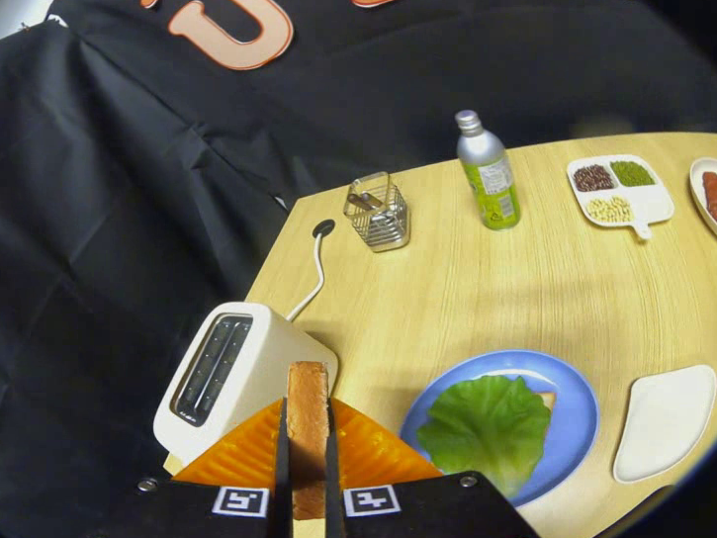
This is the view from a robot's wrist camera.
Distance of the point at <134, 138> from the lens?
Somewhere near 30.5 in.
Tell me the distance between the camera and the bread slice located at <308, 416>.
I'd estimate 4.6 in.
The white toaster located at <221, 377> closer than the bottle located at <488, 174>? (Y/N)
Y
What's the distance from my viewpoint to the point at <486, 229>?
Roughly 18.5 in from the viewpoint.
